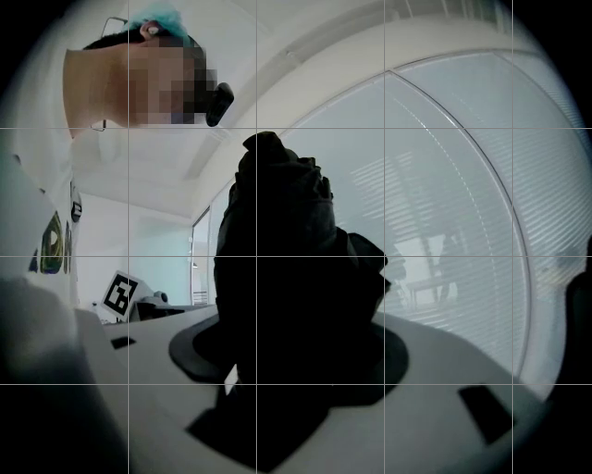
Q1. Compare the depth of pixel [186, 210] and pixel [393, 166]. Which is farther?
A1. pixel [186, 210]

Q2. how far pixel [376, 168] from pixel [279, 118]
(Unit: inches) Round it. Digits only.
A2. 41

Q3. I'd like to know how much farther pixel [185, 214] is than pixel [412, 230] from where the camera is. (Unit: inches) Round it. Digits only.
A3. 62

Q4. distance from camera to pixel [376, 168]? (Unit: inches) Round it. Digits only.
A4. 21

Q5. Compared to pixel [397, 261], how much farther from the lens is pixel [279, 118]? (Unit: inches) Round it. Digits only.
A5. 23

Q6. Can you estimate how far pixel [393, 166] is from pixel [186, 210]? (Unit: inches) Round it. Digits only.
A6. 108

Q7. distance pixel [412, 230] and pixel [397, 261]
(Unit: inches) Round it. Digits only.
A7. 5

